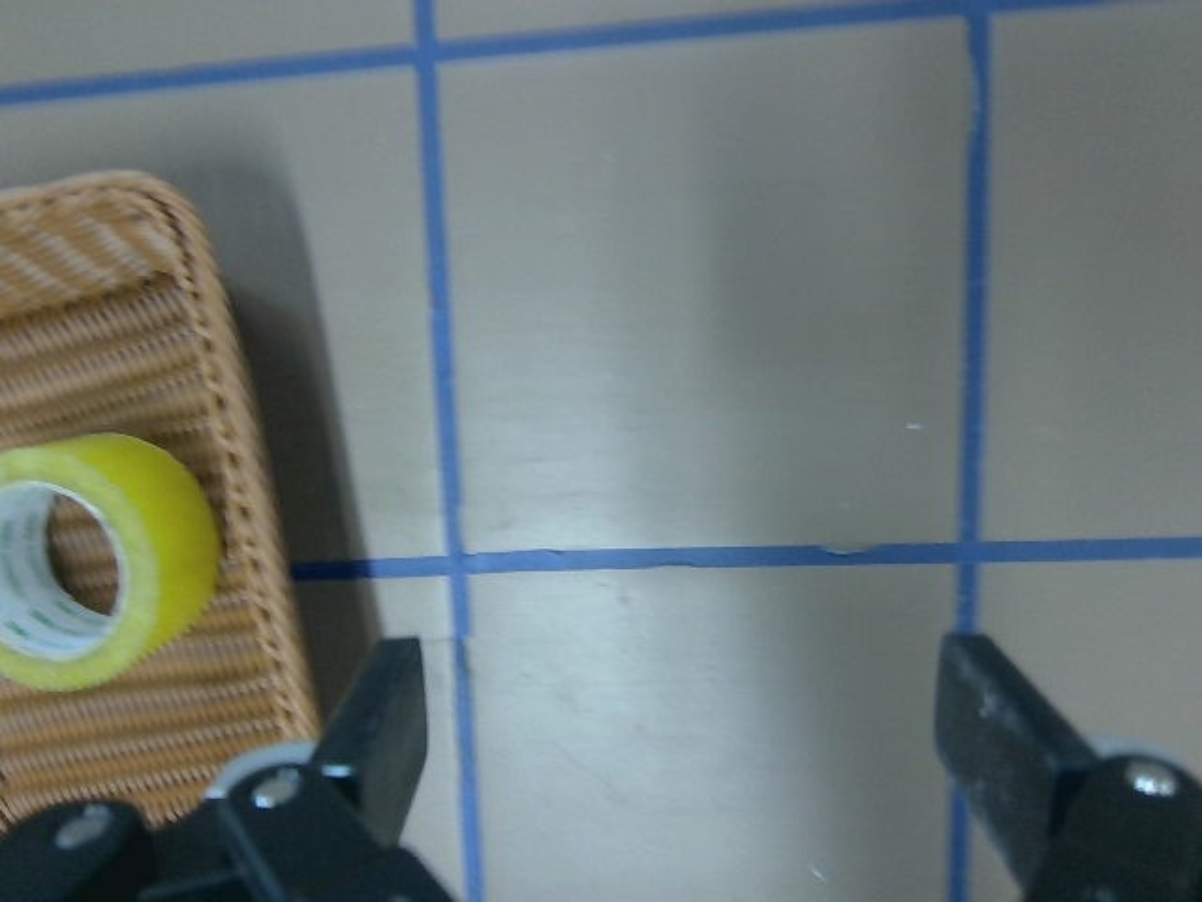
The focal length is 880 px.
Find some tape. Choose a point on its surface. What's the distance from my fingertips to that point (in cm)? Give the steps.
Where the fingertips would meet: pixel (679, 661), depth ~ 15.9 cm
Tape: pixel (153, 512), depth ~ 38.3 cm
Forward = object depth - fingertip depth = 38.3 - 15.9 = 22.4 cm
Right of the fingertips ~ -21.3 cm
Down from the fingertips ~ -1.1 cm
Distance = sqrt(forward**2 + right**2 + down**2) = sqrt(22.4**2 + (-21.3)**2 + (-1.1)**2) = 30.9 cm
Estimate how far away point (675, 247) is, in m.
0.397
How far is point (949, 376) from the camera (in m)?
0.392
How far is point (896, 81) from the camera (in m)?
0.377
